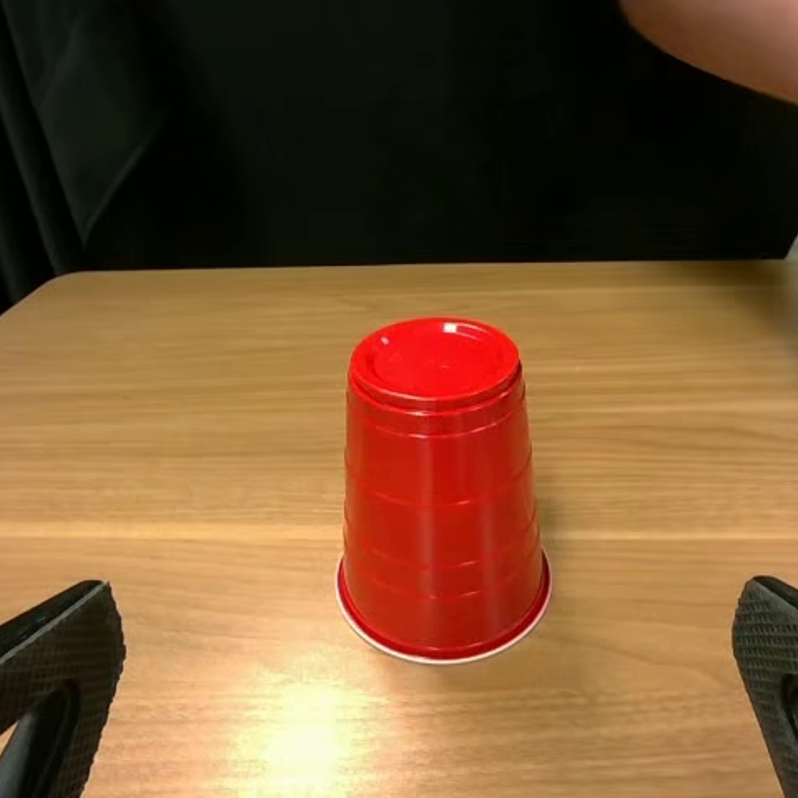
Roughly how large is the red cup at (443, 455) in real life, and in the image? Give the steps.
Physical size ≈ 13.5 cm
Endpoints: (443, 320), (443, 662)
Apparent size = 662 - 320 = 342 px
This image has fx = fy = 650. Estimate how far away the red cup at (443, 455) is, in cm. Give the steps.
Depth = focal length × physical size / apparent size = 650 × 13.5 / 342 = 25.7 cm
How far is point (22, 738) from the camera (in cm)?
6.4
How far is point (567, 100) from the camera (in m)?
0.584
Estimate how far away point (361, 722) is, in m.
0.236
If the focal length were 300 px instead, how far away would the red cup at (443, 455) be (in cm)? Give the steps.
Depth = focal length × physical size / apparent size = 300 × 13.5 / 342 = 11.8 cm
